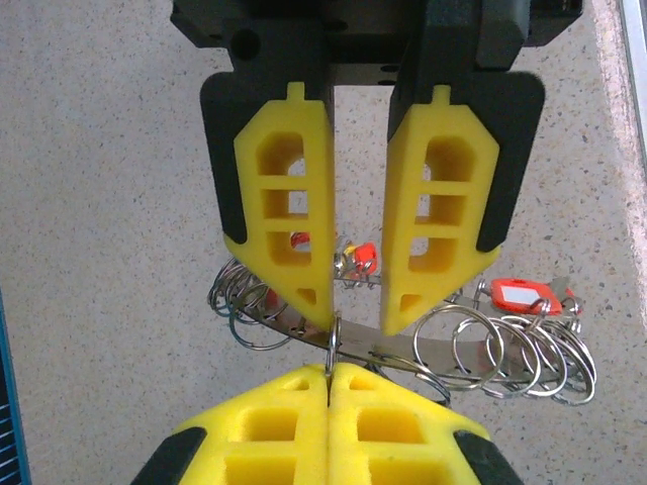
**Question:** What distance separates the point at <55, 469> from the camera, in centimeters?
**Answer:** Approximately 49.7 centimeters.

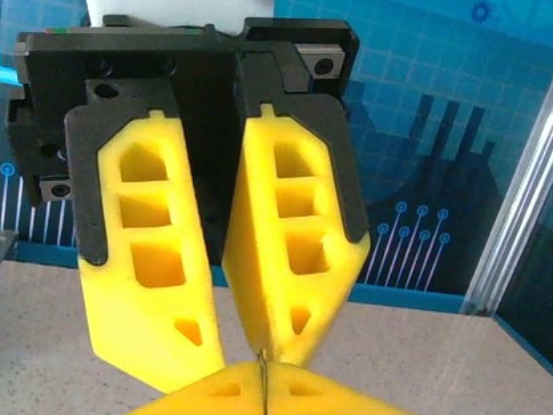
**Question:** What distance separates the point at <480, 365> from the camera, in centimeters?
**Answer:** Approximately 67.7 centimeters.

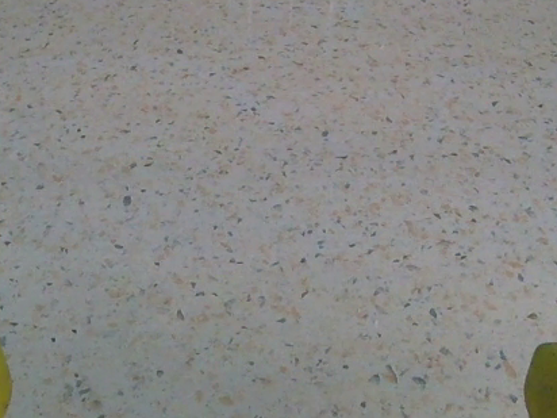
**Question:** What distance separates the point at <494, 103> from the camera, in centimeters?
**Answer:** Approximately 26.7 centimeters.

